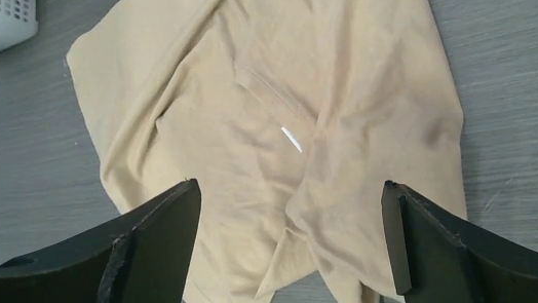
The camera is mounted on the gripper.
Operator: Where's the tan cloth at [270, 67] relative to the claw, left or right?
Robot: It's left for the tan cloth at [270, 67].
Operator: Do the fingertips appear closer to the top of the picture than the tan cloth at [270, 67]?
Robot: No.
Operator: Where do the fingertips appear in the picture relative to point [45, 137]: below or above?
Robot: The fingertips appear below point [45, 137] in the picture.
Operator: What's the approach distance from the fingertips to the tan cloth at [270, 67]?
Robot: Still 8.5 in.
